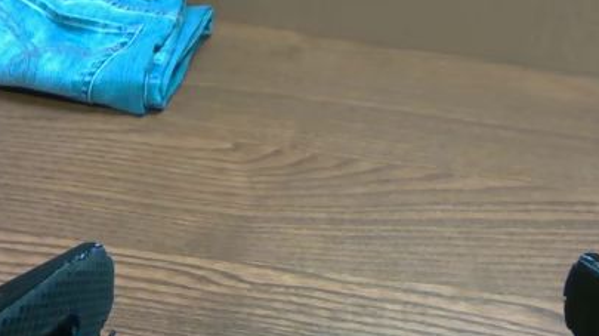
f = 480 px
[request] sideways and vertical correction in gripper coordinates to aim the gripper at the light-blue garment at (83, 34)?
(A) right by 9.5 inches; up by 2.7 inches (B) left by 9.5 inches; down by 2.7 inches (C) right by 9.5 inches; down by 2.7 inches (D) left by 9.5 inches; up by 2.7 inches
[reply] B
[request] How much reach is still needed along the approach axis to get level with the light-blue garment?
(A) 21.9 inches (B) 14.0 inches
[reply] B
